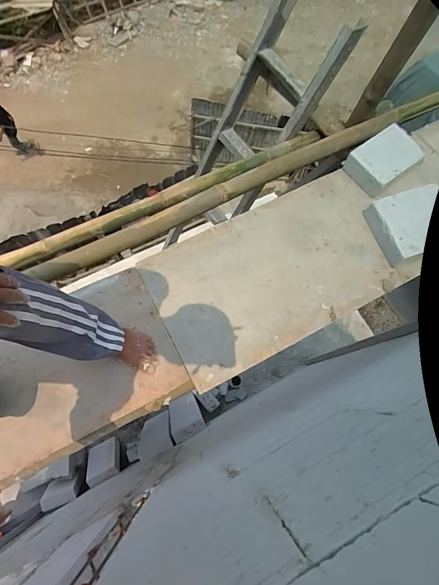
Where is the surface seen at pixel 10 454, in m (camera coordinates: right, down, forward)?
(-0.524, 0.406, 0.862)

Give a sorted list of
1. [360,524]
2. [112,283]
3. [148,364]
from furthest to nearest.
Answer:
[112,283]
[148,364]
[360,524]

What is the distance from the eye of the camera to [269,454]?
684 millimetres

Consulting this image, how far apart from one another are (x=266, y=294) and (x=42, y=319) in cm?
61.1

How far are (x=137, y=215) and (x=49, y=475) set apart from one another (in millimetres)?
2033

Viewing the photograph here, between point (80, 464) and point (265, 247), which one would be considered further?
point (80, 464)

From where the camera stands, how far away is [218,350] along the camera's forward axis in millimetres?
950

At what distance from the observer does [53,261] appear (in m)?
1.050

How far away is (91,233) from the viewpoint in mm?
1180

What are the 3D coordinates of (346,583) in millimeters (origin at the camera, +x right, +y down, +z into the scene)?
(89, 204, 241)

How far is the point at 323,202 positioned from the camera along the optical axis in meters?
1.094

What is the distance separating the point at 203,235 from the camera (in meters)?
1.062

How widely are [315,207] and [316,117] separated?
0.417m

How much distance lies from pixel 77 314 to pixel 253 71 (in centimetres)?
114.2

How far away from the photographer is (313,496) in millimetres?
396

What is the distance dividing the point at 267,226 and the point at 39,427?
84.5cm

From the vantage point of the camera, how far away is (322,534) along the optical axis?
12.16 inches

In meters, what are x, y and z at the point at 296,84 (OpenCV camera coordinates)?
(0.266, -0.719, 1.189)

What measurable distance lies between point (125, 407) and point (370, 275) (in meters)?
0.789

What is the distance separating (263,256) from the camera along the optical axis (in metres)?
1.047

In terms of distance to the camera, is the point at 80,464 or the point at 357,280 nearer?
the point at 357,280

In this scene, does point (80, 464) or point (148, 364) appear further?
point (80, 464)

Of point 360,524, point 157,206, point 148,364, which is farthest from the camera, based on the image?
point 157,206
